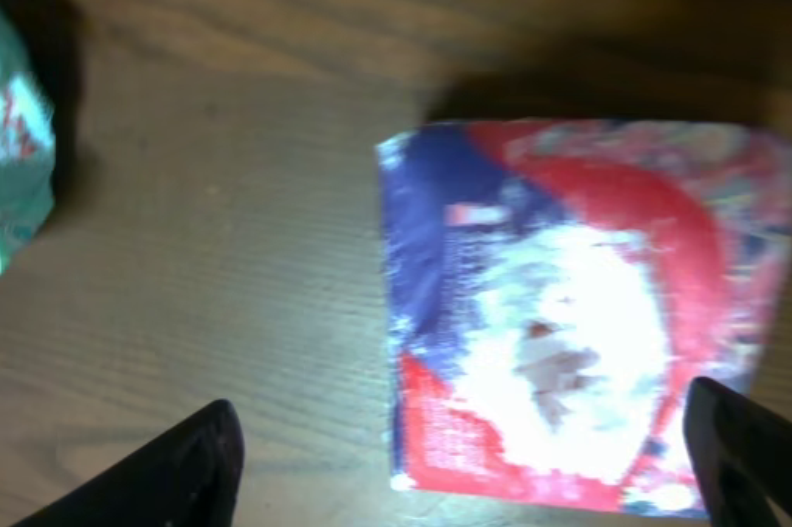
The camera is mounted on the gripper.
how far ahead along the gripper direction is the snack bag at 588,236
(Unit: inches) 2.2 inches.
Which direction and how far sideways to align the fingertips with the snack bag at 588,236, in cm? Right by 3.9 centimeters.
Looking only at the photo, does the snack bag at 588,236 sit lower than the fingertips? No.
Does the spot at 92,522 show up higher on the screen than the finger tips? No.
